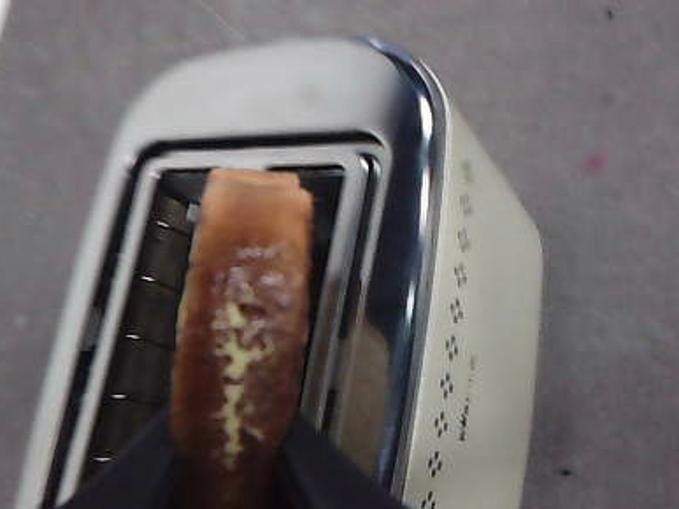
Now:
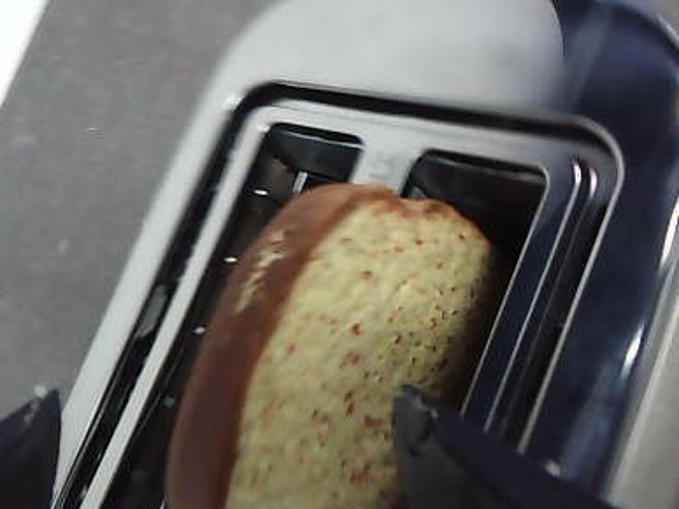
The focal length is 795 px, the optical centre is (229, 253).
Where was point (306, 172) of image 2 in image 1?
[195, 203]
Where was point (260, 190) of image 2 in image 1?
[161, 222]
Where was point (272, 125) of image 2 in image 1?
[163, 172]
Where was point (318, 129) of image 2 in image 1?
[196, 167]
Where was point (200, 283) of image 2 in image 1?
[125, 300]
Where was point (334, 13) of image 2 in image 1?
[192, 83]
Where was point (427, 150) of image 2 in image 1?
[269, 167]
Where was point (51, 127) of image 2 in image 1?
out of view
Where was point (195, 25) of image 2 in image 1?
[106, 114]
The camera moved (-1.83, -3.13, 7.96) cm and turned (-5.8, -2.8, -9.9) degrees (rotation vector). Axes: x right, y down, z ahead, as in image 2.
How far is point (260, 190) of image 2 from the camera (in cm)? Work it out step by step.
In image 1: (161, 222)
Lens distortion: small
Without the rotation = (161, 222) rotated by (5.8, 2.8, 9.9) degrees = (213, 133)
Shift in y = 133 - 190 = -57 px
Pixels from centre = 133 - 253 = -120 px
Depth = (focal length × move down - pixels from centre × move ahead) / shift = (795 × (-3.13) - (-120) × 7.96) / (-57) = (-2488.35 - (-955.2)) / (-57) = -1533.15 / (-57) = 26.9 cm
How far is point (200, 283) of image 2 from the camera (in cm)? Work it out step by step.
In image 1: (125, 300)
Lens distortion: small
Without the rotation = (125, 300) rotated by (5.8, 2.8, 9.9) degrees = (165, 205)
Shift in y = 205 - 283 = -78 px
Pixels from centre = 205 - 253 = -48 px
Depth = (focal length × move down - pixels from centre × move ahead) / shift = (795 × (-3.13) - (-48) × 7.96) / (-78) = (-2488.35 - (-382.08)) / (-78) = -2106.27 / (-78) = 27.0 cm
